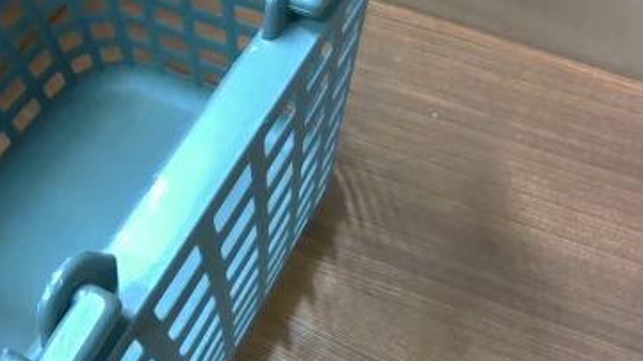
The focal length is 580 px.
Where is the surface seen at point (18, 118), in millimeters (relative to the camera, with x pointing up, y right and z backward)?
(48, -234, -436)

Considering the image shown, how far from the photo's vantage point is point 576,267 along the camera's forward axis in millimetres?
420

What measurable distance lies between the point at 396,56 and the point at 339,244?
0.657 ft

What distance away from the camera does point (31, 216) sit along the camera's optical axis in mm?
414

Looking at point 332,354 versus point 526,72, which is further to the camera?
point 526,72

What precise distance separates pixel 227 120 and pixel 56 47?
0.354 meters

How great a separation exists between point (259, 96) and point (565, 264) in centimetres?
33.8

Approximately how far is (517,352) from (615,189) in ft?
0.525

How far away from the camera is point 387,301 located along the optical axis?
40.6 cm

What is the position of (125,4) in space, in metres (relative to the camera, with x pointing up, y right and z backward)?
(0.131, -0.147, -0.433)

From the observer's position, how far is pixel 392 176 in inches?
18.30

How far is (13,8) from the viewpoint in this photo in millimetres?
397

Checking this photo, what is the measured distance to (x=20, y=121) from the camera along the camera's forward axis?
43.7 centimetres

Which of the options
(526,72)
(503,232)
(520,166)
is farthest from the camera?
(526,72)

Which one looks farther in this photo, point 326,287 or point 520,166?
point 520,166

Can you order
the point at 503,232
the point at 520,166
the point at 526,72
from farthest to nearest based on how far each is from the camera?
the point at 526,72
the point at 520,166
the point at 503,232

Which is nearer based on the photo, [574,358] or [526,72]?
[574,358]

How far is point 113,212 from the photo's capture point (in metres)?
0.420

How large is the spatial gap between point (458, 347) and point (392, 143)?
0.175 m

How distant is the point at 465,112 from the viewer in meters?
0.500

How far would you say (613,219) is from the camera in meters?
0.442

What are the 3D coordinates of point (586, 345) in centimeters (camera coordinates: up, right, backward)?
(-11.1, 17.7, -38.8)

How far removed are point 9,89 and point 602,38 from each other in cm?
47.8
